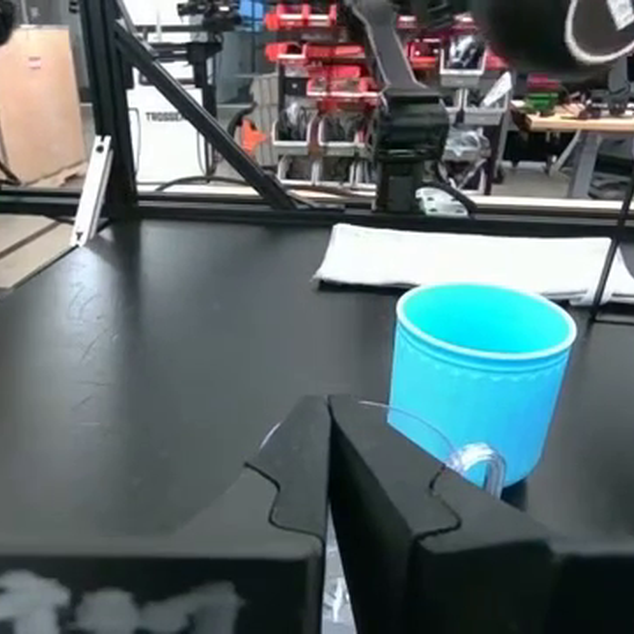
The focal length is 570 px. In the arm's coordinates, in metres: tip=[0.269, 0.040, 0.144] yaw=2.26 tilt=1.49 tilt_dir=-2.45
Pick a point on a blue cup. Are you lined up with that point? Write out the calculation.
Blue cup: at (481, 383)
Spot straight below the gripper: below the image
Gap right in the image ≈ 0.087 m
Gap up in the image ≈ 0.133 m
Image right, in the arm's axes = (cos(yaw), sin(yaw)) = (cos(2.26), sin(2.26)) = (-0.636, 0.772)
Image up, in the arm's axes = (-sin(yaw), cos(yaw)) = (-0.772, -0.636)
Move = gap right * image right + gap up * image up = 0.087 * (-0.636, 0.772) + 0.133 * (-0.772, -0.636) = (-0.158, -0.017) m
New position = tip + move = (0.269, 0.040) + (-0.158, -0.017) = (0.111, 0.023) m
Distance to move = sqrt((-0.158)^2 + (-0.017)^2) = 0.159 m
Lined up (within 0.02 m)? 0.159 >= 0.02, so no
